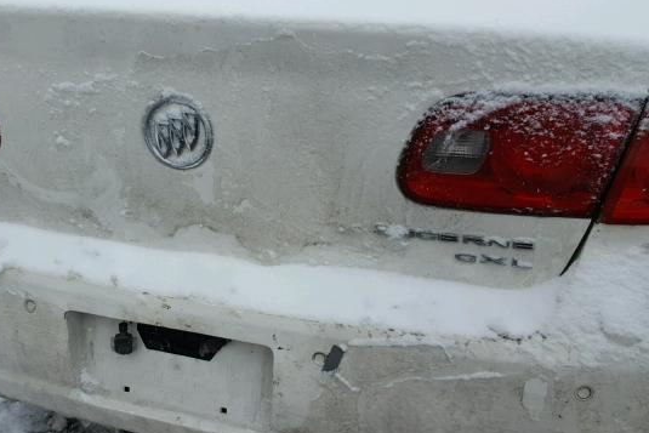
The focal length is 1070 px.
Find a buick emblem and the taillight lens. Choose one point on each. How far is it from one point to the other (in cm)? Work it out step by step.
Buick emblem: pixel (178, 132), depth ≈ 173.4 cm
Taillight lens: pixel (517, 152), depth ≈ 161.8 cm
Difference in the image plane ≈ 52.1 cm
Depth difference = 173.4 - 161.8 = 11.6 cm
Total distance = √(difference in the image plane² + depth difference²) = √(52.1² + 11.6²) = 53.4 cm
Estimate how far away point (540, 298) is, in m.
1.66
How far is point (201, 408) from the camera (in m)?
1.89
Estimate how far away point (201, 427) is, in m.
1.89
